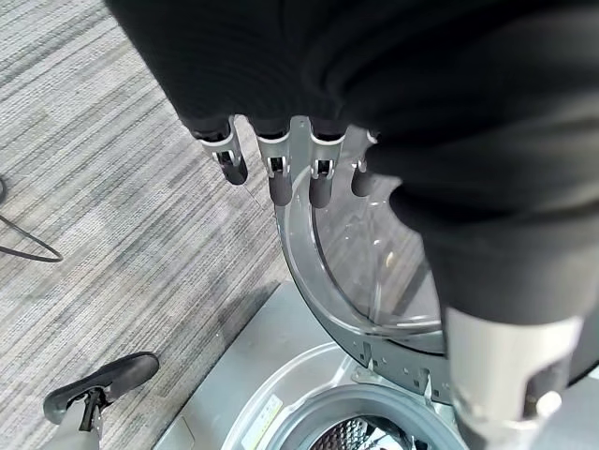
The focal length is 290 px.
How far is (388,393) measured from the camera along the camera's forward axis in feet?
1.355

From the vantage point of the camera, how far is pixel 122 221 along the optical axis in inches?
21.31

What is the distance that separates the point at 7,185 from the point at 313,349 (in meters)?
0.555

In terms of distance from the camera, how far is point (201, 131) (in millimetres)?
117

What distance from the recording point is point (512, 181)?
0.175 ft

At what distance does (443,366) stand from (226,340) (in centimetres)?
48.9

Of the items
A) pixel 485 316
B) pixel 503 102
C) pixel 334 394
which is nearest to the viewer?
pixel 503 102

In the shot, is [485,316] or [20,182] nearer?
[485,316]

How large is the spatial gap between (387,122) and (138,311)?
628 millimetres

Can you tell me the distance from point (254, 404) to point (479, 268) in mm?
503

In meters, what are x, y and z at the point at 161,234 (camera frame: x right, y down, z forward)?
(-0.287, -0.012, 0.576)

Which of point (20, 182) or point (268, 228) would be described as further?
point (268, 228)

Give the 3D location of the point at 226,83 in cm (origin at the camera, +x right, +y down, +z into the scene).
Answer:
(-2.1, -4.1, 7.7)

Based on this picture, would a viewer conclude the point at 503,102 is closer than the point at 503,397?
Yes

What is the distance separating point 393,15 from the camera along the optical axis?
0.050m

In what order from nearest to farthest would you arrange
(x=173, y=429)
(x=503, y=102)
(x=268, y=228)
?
(x=503, y=102) < (x=173, y=429) < (x=268, y=228)

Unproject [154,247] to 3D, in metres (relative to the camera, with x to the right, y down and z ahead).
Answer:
(-0.297, 0.012, 0.571)

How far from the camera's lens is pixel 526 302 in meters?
0.064

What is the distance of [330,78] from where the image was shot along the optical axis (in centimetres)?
6.5

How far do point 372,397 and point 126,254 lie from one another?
1.618 feet

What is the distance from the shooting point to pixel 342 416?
442 mm

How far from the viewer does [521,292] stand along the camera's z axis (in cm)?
6.3

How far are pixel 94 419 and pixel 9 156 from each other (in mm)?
429
